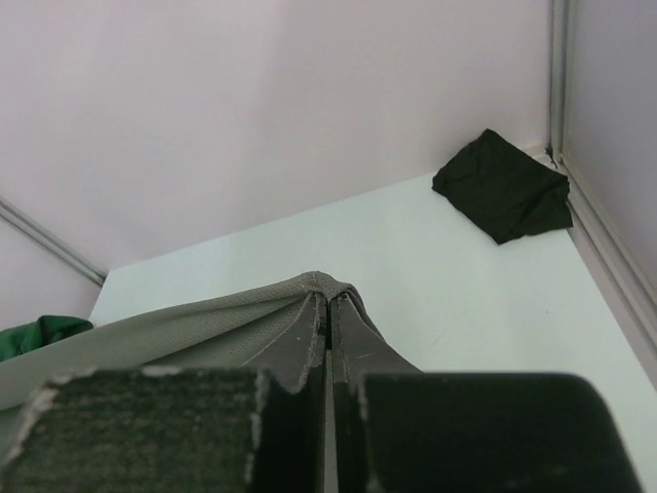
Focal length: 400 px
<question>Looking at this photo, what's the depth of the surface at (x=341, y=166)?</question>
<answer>86.2 cm</answer>
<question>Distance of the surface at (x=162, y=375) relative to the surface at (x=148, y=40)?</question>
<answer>77.0 cm</answer>
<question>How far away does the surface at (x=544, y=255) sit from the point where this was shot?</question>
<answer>65.7 cm</answer>
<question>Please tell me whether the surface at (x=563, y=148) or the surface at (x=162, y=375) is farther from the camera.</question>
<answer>the surface at (x=563, y=148)</answer>
